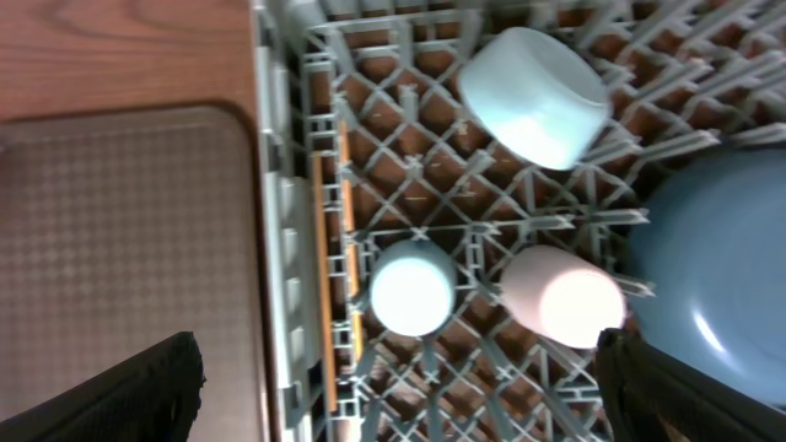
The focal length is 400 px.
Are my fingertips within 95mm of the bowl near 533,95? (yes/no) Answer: No
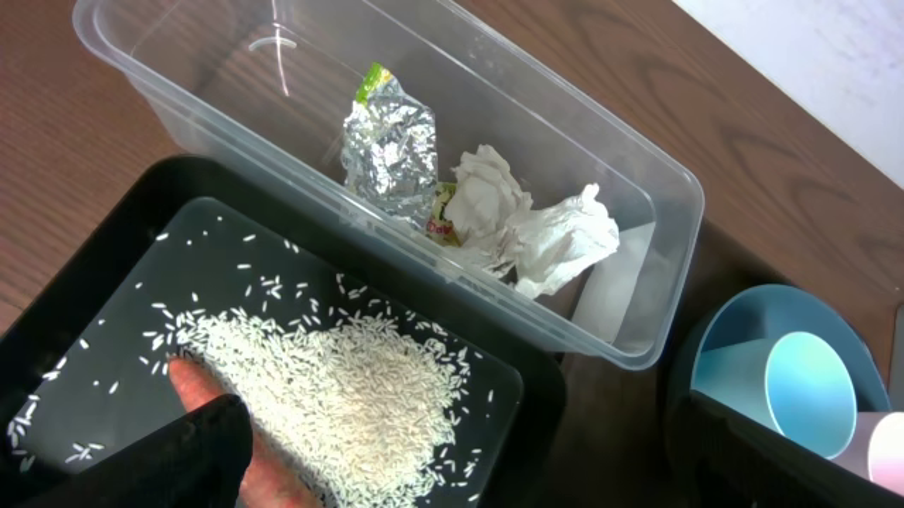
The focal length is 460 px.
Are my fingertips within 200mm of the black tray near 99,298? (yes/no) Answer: No
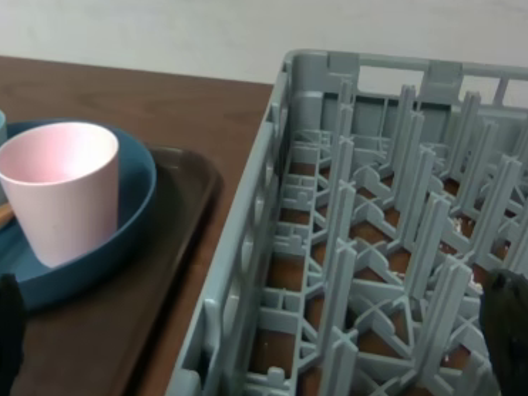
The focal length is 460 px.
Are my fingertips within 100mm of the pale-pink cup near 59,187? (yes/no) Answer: No
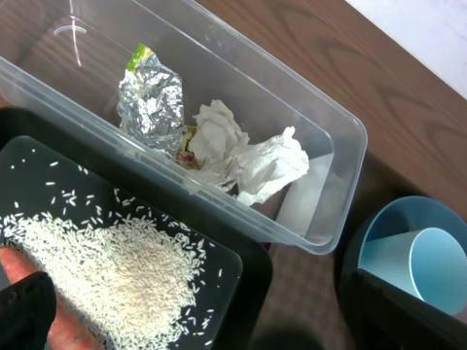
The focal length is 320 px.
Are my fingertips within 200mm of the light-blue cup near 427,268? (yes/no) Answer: No
